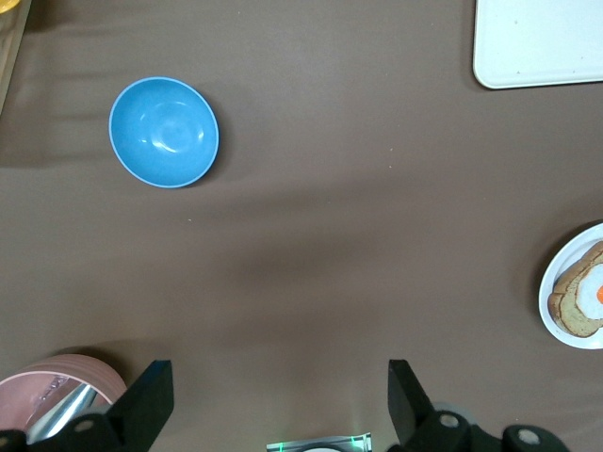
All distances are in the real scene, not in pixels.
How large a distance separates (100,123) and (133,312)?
290mm

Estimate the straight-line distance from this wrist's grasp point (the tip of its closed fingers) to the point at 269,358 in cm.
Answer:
48.0

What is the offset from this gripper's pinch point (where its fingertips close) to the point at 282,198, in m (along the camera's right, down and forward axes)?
(-0.022, -0.109, 0.374)

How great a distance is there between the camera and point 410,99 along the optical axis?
1.660 feet

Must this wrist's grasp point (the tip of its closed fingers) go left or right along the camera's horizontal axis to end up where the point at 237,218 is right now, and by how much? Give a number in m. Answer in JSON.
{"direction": "left", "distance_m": 0.089}

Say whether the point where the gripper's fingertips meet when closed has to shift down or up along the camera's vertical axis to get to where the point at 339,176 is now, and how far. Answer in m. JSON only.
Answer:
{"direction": "up", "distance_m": 0.140}

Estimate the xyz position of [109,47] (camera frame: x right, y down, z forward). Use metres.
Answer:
(-0.255, -0.240, 0.474)

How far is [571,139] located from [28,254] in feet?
2.71

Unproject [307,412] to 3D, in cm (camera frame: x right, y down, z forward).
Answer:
(0.6, 32.8, 65.1)

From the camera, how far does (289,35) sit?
478mm

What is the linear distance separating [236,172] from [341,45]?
223 millimetres

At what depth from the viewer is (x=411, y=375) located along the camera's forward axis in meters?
0.13

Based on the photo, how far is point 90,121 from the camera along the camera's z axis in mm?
498

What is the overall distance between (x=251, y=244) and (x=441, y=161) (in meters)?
0.31

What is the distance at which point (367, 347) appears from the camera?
616 mm

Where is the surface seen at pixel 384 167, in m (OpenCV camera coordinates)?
(0.117, -0.092, 0.532)

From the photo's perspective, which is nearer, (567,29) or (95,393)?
(567,29)

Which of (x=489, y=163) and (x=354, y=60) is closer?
(x=354, y=60)

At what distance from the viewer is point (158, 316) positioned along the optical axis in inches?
23.07

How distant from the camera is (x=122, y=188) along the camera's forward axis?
526 millimetres

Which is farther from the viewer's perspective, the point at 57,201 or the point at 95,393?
the point at 95,393

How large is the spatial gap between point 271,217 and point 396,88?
252 mm

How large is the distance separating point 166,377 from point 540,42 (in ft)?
1.96

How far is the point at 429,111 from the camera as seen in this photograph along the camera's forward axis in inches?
20.15

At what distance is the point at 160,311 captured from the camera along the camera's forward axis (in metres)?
0.58

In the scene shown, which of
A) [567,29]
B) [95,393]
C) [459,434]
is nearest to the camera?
[459,434]

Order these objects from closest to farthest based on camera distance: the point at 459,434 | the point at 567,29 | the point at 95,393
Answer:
the point at 459,434, the point at 567,29, the point at 95,393
